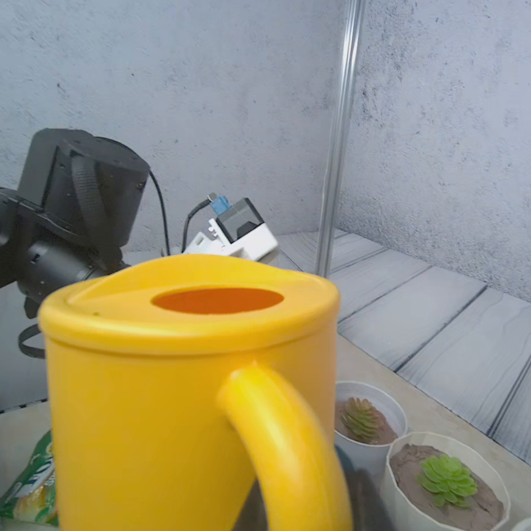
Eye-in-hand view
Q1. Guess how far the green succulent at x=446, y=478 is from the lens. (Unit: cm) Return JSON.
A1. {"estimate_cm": 41.5}

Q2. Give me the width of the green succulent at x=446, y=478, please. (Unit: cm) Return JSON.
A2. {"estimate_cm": 6.1}

